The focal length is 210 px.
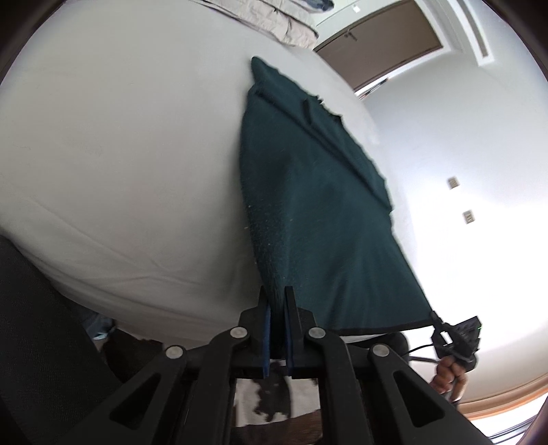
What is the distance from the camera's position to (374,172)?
1.779 ft

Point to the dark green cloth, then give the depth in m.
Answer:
[308, 192], 0.272 m

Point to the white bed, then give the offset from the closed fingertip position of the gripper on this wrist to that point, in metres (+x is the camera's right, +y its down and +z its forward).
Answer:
[120,137], offset (-0.126, -0.116, -0.006)

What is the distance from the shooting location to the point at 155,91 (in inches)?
6.17

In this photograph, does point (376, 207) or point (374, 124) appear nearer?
point (376, 207)

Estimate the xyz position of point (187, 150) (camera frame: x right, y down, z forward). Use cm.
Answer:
(-7.9, -7.9, 17.0)

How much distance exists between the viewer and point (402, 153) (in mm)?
1685

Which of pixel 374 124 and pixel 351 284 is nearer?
pixel 351 284

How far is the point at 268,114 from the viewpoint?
277 millimetres

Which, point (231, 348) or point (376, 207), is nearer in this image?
point (231, 348)

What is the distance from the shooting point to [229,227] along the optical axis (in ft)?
0.586

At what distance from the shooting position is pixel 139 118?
140 mm

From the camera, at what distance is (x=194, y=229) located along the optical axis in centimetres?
15.5

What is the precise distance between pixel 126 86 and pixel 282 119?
0.236m

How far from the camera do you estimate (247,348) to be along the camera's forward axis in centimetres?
7.2

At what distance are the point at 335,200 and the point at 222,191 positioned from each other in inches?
7.68

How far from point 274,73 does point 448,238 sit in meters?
1.624

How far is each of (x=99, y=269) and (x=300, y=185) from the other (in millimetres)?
233

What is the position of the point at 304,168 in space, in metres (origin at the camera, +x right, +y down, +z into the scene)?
(0.042, -0.094, 0.282)
